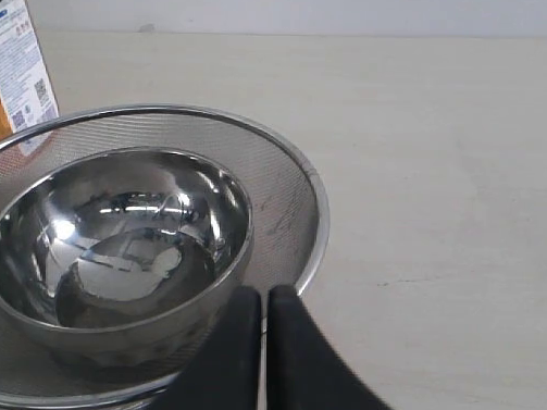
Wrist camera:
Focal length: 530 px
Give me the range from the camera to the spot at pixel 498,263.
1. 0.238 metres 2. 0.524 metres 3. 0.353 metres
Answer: 3.
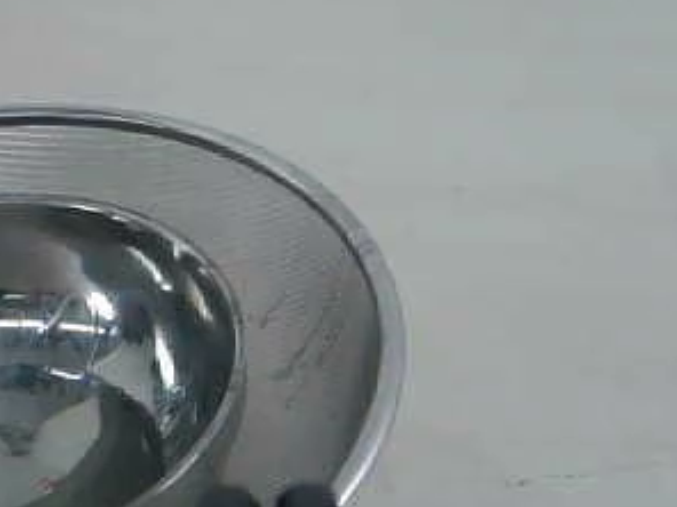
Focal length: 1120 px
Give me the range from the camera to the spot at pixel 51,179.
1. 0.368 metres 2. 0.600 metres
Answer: 1.
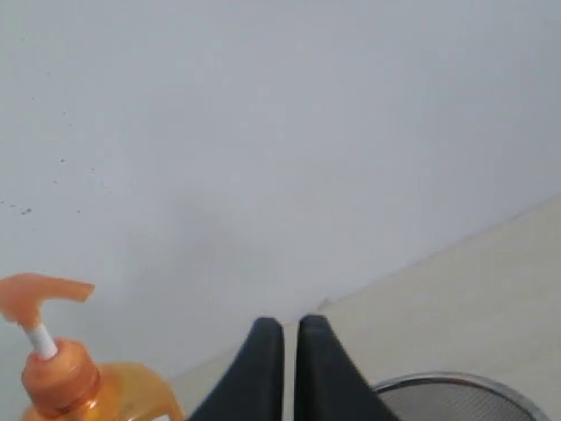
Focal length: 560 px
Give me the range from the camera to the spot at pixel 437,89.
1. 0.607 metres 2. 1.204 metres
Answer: 1.
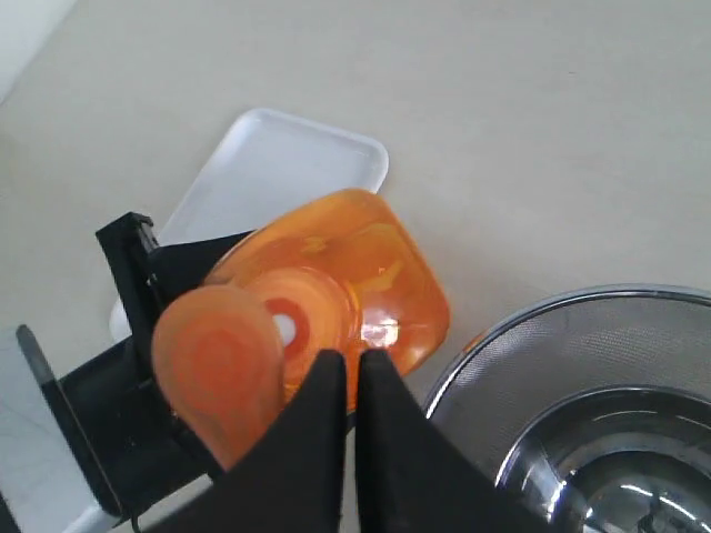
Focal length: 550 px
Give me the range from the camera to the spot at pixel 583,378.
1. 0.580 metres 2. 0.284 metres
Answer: 2.
